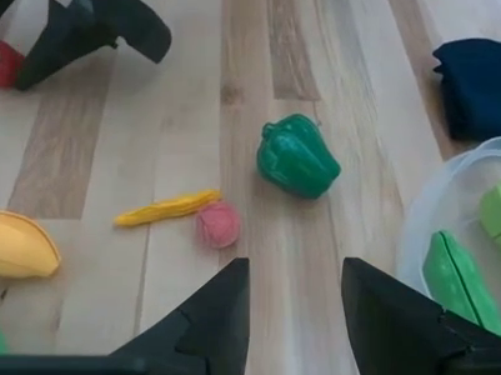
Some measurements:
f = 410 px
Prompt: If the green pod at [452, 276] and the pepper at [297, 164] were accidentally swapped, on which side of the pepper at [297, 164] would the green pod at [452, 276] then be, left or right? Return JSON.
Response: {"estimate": "left"}

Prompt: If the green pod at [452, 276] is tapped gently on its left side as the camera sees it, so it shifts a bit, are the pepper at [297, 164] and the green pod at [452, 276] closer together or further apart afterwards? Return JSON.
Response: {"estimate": "further apart"}

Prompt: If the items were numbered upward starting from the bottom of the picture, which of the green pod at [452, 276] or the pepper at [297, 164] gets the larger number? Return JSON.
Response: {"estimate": "the pepper"}

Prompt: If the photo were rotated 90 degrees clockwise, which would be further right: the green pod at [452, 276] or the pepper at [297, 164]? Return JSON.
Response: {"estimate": "the pepper"}

